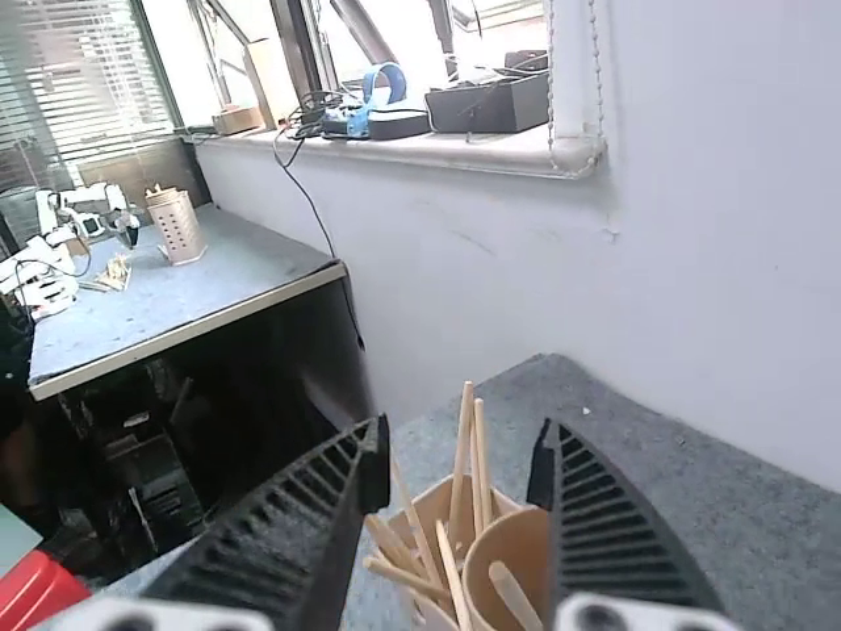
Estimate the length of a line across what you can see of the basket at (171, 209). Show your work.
Physical size ≈ 9.4 cm
Opposite edges: (159, 230), (195, 216)
Size in the image = sqrt((195 - 159)^2 + (230 - 216)^2) = 39 px
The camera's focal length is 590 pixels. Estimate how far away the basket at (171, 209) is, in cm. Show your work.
Distance from the camera = focal length * physical size / size in the image = 590 * 9.4 / 39 = 142.2 cm
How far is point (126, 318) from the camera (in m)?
1.28
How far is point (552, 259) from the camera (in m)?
0.64
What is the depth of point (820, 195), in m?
0.39
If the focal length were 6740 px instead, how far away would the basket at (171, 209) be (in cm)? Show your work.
Distance from the camera = focal length * physical size / size in the image = 6740 * 9.4 / 39 = 1624.5 cm
